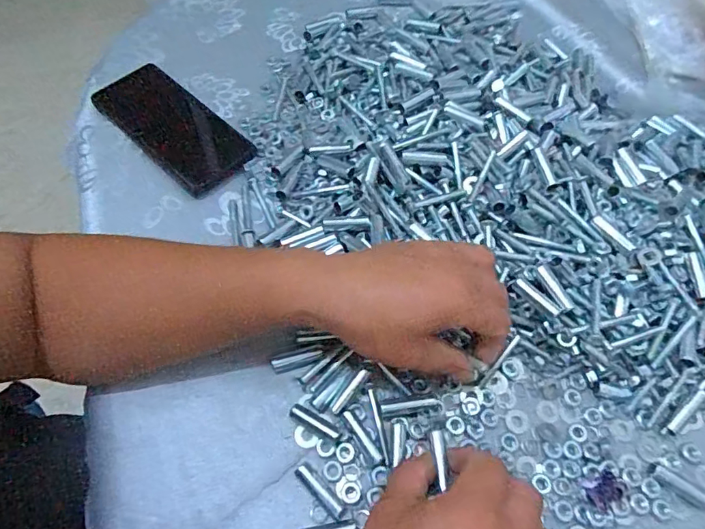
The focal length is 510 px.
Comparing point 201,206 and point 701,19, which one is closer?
point 201,206

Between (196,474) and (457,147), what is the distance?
0.333m

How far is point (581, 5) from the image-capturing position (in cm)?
64.1

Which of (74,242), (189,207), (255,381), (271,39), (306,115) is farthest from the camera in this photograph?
(271,39)

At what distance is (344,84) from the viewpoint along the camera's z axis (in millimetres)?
515

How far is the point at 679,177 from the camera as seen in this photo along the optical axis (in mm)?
493

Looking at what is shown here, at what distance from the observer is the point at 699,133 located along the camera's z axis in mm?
538

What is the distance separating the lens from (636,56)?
1.969ft

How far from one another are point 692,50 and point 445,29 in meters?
0.280

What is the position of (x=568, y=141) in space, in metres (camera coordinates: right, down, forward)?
(0.202, -0.115, 0.486)

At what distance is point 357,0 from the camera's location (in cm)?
60.3

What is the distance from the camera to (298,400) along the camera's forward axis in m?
0.372

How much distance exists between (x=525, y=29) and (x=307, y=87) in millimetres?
281

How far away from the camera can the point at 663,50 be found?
597mm

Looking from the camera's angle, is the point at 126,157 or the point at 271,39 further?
the point at 271,39

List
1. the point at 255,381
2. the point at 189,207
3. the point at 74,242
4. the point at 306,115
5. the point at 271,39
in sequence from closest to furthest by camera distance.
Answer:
the point at 74,242
the point at 255,381
the point at 189,207
the point at 306,115
the point at 271,39

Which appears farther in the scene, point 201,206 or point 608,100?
point 608,100

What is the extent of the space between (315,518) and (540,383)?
0.193 m

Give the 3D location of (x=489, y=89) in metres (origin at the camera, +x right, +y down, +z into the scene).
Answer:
(0.136, -0.175, 0.511)

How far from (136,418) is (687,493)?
38.7cm

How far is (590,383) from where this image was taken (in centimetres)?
40.0

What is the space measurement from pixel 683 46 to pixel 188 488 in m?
0.675

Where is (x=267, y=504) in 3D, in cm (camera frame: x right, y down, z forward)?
(-5.6, 15.7, 33.7)
